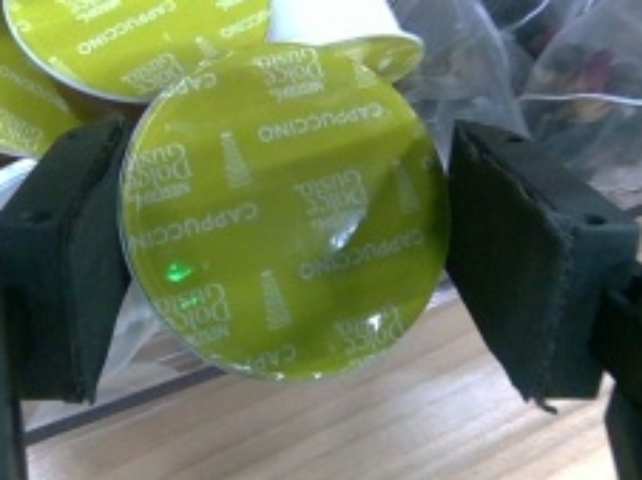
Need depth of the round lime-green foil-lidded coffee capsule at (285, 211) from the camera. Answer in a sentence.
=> The round lime-green foil-lidded coffee capsule at (285, 211) lies at roughly 8.7 centimetres from the camera.
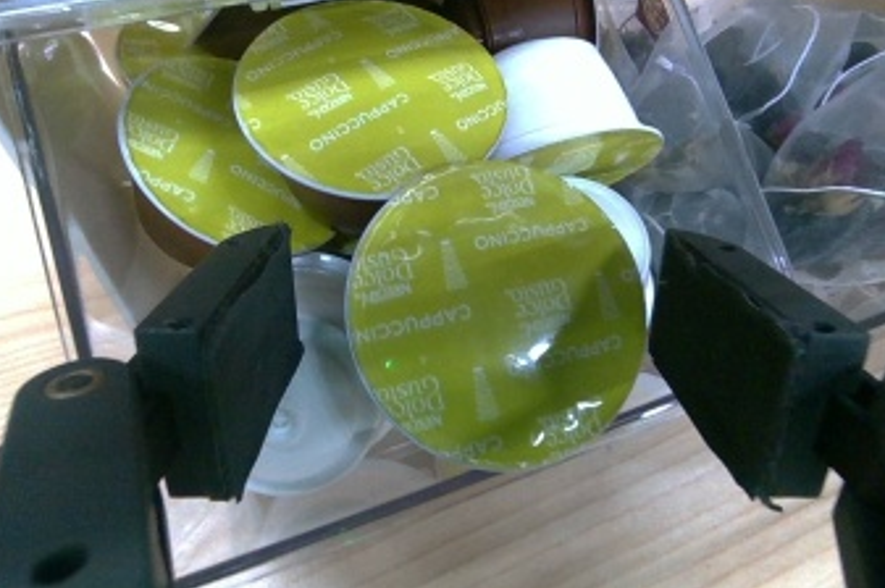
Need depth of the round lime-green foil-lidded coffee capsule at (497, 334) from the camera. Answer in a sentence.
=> The round lime-green foil-lidded coffee capsule at (497, 334) lies at roughly 9.5 centimetres from the camera.
